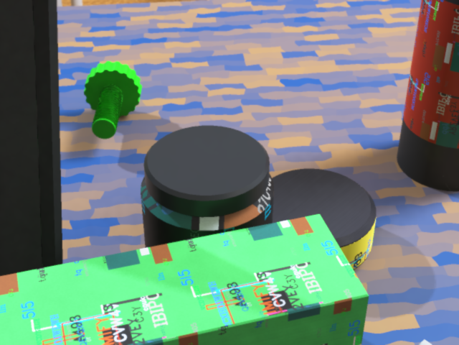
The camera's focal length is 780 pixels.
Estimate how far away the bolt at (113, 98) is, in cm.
69.2
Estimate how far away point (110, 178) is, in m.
0.613
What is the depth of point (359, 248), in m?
0.517
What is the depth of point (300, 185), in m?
0.549
